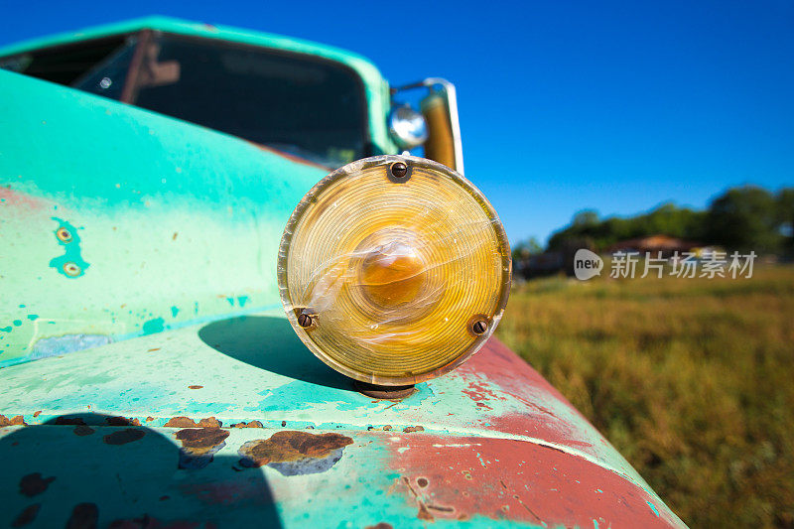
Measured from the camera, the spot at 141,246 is 28 inches away.
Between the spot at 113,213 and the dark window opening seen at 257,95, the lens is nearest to the spot at 113,213.
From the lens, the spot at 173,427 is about 19 inches away.
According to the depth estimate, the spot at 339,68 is 45 inches from the camera.
